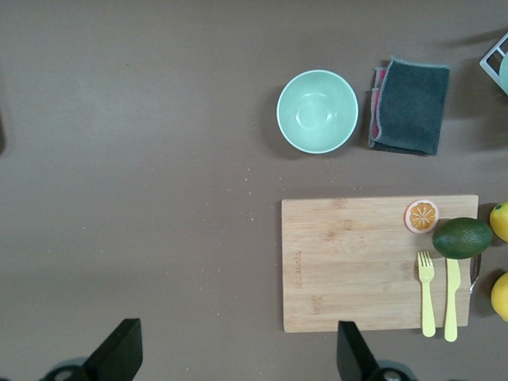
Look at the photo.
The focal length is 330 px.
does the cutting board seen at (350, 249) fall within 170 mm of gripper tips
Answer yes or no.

No.

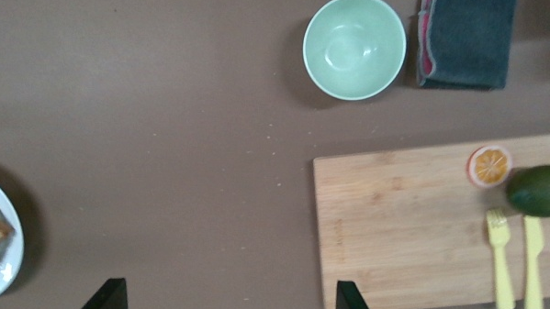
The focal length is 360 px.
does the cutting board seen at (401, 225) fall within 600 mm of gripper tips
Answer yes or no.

Yes.

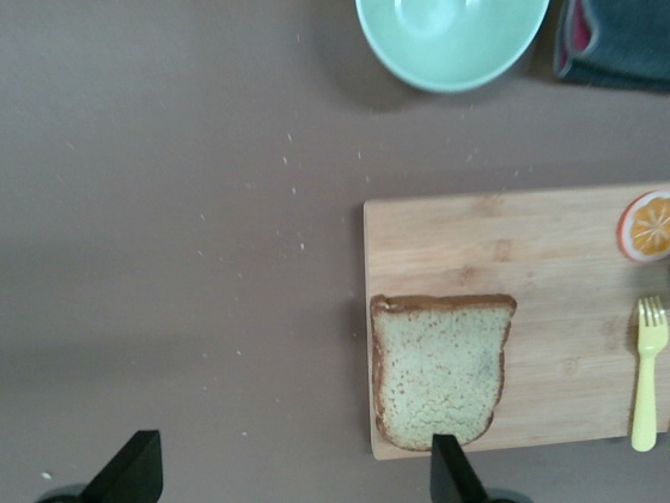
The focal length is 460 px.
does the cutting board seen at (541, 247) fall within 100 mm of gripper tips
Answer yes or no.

No.

